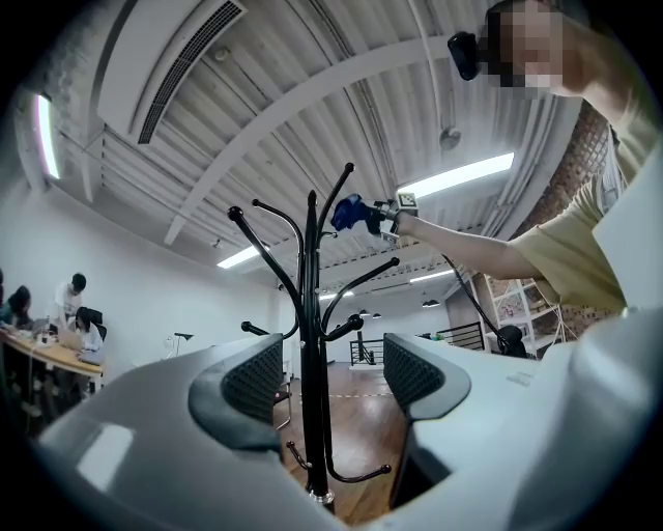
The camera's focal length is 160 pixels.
Of the surface at (x=374, y=190) and the surface at (x=371, y=384), the one nearer the lens is the surface at (x=374, y=190).
Between the surface at (x=260, y=281) and the surface at (x=304, y=149), the lens is nearest to the surface at (x=304, y=149).
The z-distance from the camera to the surface at (x=279, y=132) is 114 cm.
